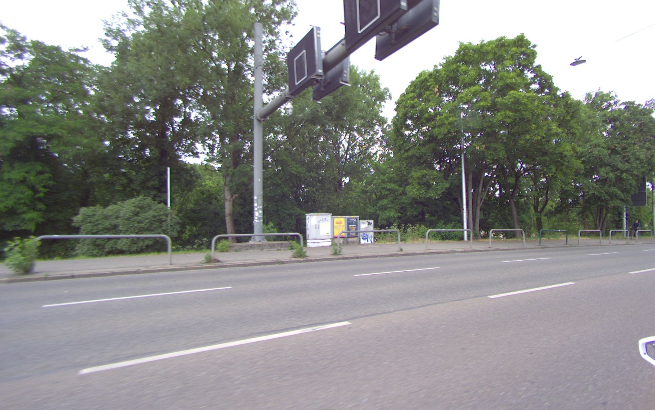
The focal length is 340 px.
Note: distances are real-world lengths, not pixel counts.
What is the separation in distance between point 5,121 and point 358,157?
26385mm

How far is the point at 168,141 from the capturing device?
21351mm

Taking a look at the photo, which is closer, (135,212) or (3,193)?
(135,212)

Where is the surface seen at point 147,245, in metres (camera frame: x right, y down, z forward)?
(-7.78, 1.54, 14.31)

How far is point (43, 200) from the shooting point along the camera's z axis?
19.4 metres

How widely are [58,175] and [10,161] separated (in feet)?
7.42

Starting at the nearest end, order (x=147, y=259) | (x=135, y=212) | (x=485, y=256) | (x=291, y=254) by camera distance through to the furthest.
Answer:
(x=147, y=259) < (x=291, y=254) < (x=485, y=256) < (x=135, y=212)

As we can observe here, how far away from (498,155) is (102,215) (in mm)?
19926

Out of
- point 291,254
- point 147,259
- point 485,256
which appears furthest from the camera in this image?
point 485,256

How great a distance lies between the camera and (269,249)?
13.0 metres

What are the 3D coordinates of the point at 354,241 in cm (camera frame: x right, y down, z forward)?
(114, 154, 1577)

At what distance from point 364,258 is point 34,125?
659 inches

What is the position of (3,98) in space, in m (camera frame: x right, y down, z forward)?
(-17.06, -5.49, 17.56)

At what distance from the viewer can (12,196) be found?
16.7m

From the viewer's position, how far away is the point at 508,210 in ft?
92.0

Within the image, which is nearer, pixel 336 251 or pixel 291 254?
pixel 291 254

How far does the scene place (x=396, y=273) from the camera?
327 inches

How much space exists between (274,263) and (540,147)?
17933mm

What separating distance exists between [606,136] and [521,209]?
10.1 meters

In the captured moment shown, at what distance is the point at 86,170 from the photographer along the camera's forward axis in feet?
76.2

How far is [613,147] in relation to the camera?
96.6 ft

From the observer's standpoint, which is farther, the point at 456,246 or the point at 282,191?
the point at 282,191

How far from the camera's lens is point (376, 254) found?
41.7 ft
